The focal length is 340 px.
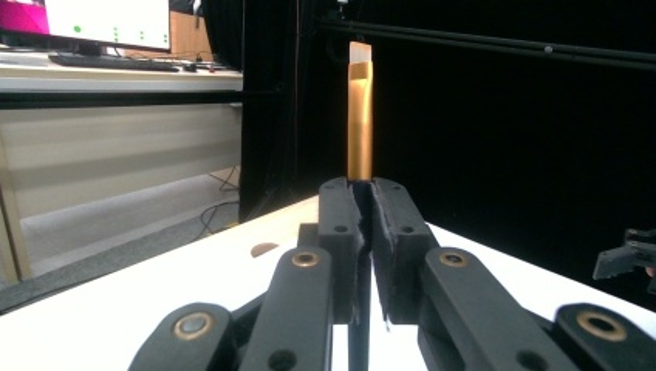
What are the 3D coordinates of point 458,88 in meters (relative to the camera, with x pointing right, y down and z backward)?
(0.443, -0.329, -1.137)

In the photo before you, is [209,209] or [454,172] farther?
[209,209]

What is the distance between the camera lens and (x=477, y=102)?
110.9 centimetres

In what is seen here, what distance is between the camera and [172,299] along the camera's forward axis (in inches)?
13.28

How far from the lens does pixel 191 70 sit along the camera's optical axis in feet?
5.323

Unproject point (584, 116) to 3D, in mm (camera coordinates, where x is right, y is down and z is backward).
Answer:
(725, -195, -943)

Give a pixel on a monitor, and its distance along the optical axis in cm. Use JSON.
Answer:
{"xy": [109, 19], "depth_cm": 141.9}

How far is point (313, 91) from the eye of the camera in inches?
58.06

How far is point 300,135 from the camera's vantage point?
1551 mm

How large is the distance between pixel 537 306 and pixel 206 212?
1.793 m

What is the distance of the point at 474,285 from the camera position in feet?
0.198

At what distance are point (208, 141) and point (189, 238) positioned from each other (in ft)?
1.645

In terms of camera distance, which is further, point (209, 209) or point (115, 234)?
point (209, 209)

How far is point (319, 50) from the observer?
4.700 ft

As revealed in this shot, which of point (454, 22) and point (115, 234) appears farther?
point (115, 234)

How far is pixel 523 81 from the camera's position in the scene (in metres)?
1.015

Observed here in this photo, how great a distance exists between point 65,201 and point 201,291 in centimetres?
125.2

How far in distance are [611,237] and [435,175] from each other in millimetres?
544
